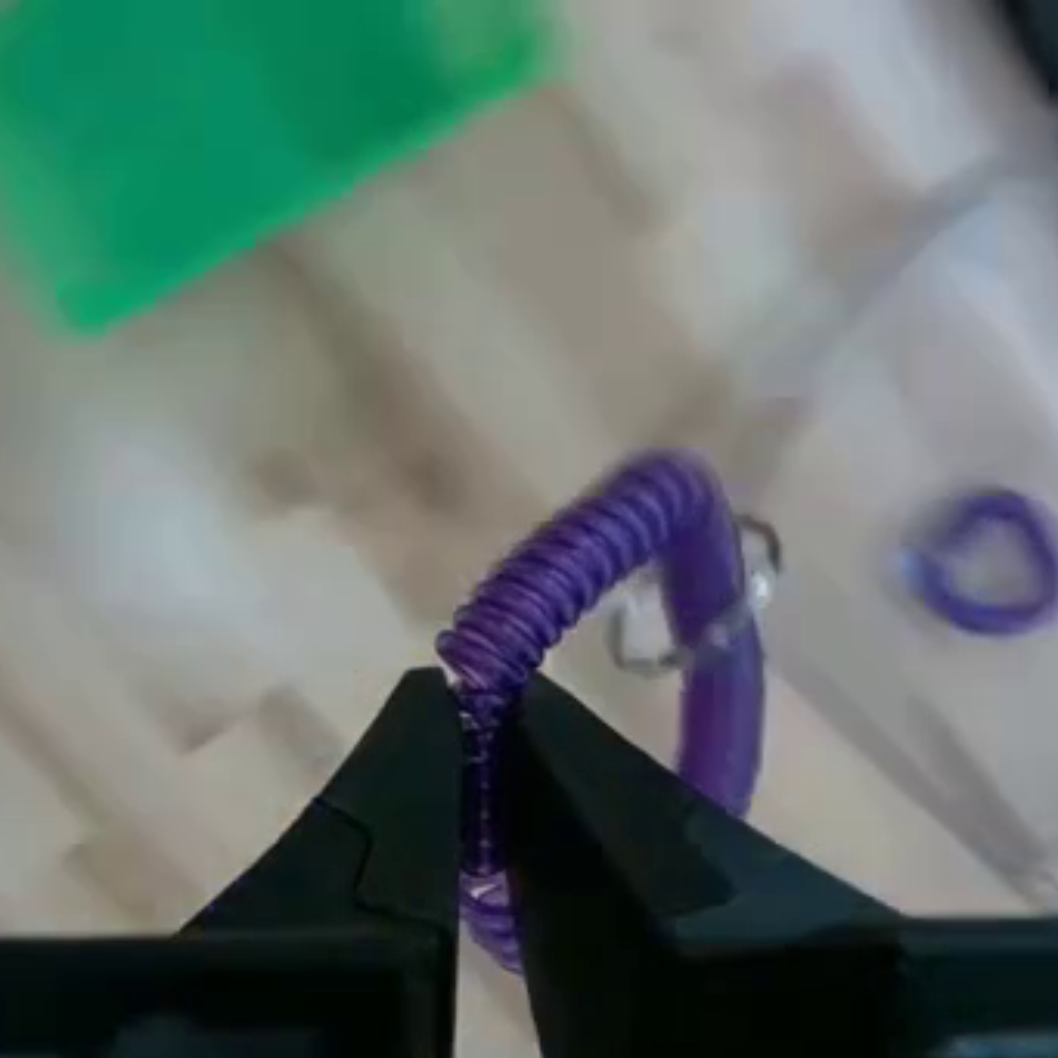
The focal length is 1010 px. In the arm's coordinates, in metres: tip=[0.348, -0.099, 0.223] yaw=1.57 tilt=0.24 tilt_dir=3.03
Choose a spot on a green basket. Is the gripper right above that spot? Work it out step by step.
Green basket: pixel (150, 125)
Going straight down, the gripper lands at: (414, 526)
Gap right in the picture ~ -0.083 m
Gap up in the picture ~ 0.127 m
Picture right, in the arm's axes = (cos(yaw), sin(yaw)) = (cos(1.57), sin(1.57)) = (0.001, 1.000)
Picture up, in the arm's axes = (-sin(yaw), cos(yaw)) = (-1.000, 0.001)
Move = gap right * picture right + gap up * picture up = -0.083 * (0.001, 1.000) + 0.127 * (-1.000, 0.001) = (-0.127, -0.083) m
New position = tip + move = (0.348, -0.099) + (-0.127, -0.083) = (0.221, -0.182) m
Length of the move = sqrt((-0.127)**2 + (-0.083)**2) = 0.152 m
Lined up (within 0.02 m)? 0.152 >= 0.02, so no
